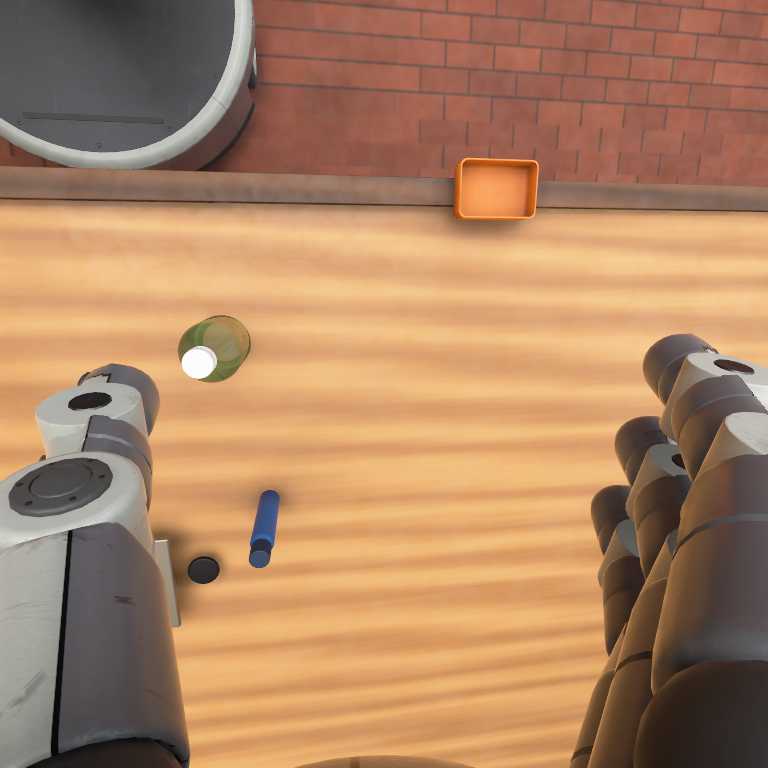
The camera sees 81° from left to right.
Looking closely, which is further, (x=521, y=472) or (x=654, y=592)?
(x=521, y=472)

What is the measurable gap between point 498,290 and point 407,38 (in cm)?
92.7

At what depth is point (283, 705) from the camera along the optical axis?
682 mm

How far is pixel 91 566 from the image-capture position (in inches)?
3.02

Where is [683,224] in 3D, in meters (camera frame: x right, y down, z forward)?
(0.395, -0.210, 0.592)

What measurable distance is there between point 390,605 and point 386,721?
22.0 centimetres

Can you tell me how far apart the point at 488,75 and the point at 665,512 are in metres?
1.36

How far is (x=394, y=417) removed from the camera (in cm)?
59.5

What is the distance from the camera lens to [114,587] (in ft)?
0.25

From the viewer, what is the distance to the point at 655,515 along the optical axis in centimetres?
11.4

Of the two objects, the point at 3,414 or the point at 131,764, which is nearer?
the point at 131,764

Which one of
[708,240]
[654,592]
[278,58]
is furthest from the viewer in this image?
[278,58]

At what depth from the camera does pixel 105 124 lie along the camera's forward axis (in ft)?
2.78

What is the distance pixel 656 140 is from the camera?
50.54 inches

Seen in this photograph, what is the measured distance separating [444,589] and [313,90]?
1.16 m

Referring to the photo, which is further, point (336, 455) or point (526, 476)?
point (526, 476)

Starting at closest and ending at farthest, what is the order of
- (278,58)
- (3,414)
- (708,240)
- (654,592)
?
(654,592) → (3,414) → (708,240) → (278,58)

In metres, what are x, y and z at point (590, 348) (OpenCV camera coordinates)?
(0.283, -0.049, 0.615)

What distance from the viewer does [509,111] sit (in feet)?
3.94

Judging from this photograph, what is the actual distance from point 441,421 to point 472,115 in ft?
3.19

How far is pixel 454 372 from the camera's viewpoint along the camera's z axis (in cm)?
59.3

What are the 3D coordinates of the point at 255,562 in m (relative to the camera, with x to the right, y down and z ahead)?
(-0.134, 0.186, 0.469)

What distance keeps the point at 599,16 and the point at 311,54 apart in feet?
2.51
